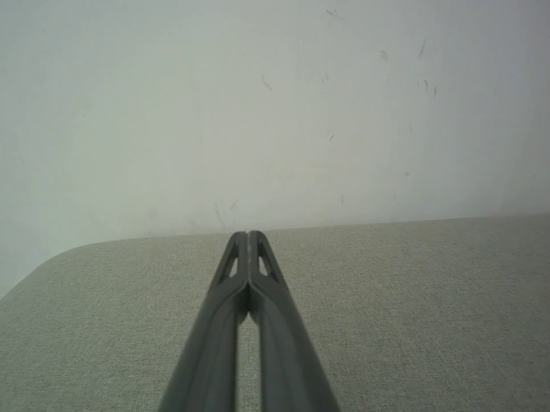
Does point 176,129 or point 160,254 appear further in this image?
point 176,129

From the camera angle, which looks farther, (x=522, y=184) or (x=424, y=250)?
(x=522, y=184)

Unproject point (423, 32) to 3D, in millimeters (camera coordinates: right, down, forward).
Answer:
(240, -281, 450)

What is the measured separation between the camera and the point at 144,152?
0.516 m

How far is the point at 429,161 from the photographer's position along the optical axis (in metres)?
0.560

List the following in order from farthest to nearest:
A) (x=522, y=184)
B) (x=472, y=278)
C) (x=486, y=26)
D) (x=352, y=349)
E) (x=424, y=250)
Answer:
1. (x=522, y=184)
2. (x=486, y=26)
3. (x=424, y=250)
4. (x=472, y=278)
5. (x=352, y=349)

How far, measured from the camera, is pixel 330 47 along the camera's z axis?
0.453 meters

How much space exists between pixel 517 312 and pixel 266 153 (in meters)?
0.412

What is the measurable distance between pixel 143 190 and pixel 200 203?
0.118m

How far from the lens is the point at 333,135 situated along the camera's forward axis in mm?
524

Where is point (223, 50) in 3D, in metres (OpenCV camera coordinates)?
(-0.085, -0.254, 0.443)

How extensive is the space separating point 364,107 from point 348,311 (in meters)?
0.364

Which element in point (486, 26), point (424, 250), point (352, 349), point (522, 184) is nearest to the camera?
point (352, 349)

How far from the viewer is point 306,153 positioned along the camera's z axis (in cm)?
53.8

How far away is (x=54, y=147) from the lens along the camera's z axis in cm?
49.5

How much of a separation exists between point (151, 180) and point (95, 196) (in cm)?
12.7

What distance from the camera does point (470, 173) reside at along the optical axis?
1.892 feet

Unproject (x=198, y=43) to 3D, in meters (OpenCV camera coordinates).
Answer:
(-0.124, -0.263, 0.436)

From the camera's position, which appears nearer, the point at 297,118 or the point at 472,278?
the point at 472,278

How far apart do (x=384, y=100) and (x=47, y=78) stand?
58.4cm

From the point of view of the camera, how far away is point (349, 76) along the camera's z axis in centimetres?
47.5

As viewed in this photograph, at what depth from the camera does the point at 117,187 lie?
0.549m

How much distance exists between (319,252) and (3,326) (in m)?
0.404
